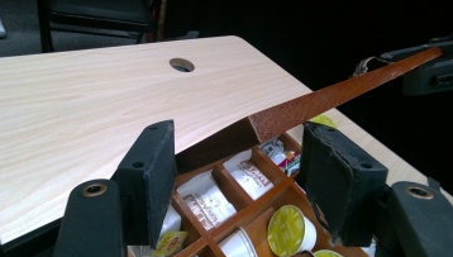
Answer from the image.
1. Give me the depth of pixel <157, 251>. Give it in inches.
9
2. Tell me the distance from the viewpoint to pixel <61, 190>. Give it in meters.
0.27
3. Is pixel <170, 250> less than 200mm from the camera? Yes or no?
No.
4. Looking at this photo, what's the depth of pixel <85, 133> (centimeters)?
33
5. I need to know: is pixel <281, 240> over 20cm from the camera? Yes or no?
Yes.
